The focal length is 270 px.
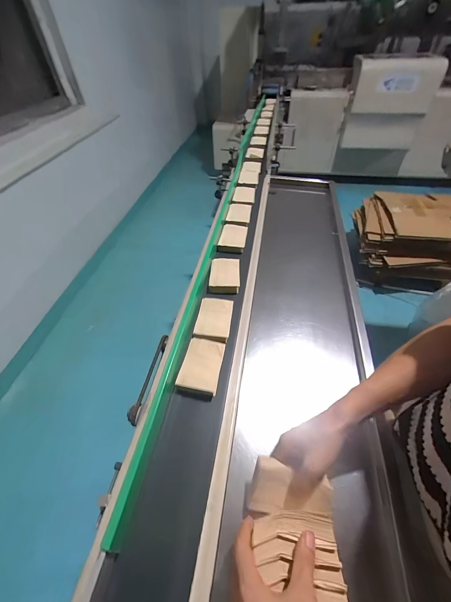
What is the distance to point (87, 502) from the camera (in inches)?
57.81

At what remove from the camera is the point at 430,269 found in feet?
5.290

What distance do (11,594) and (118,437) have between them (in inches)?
28.36

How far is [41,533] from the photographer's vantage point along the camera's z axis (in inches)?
50.09

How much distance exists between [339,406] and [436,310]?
1.421 m

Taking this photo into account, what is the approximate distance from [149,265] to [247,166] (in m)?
1.366

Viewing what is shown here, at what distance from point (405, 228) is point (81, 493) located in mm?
2364

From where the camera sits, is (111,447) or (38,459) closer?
(38,459)

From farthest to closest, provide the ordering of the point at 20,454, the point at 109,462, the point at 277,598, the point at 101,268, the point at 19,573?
the point at 101,268 → the point at 109,462 → the point at 20,454 → the point at 19,573 → the point at 277,598

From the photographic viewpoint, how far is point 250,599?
9.85 inches

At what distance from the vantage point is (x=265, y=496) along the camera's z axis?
0.365m

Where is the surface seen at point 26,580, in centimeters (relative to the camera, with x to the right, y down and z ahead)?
(-84.2, 117.9, 112.9)

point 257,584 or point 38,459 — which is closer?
point 257,584

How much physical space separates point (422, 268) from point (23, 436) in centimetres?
246.0

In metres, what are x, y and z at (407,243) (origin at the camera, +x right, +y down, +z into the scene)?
(1.076, -0.337, 1.580)

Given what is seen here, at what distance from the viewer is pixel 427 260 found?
1575 millimetres

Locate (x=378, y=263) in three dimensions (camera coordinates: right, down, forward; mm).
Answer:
(962, -233, 1683)

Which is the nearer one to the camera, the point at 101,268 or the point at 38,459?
the point at 38,459

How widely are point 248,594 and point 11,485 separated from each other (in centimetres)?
164.4

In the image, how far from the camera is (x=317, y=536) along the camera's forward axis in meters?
0.313

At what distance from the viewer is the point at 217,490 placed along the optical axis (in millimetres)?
403

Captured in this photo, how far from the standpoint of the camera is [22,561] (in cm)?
116.3

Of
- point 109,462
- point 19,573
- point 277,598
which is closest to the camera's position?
point 277,598
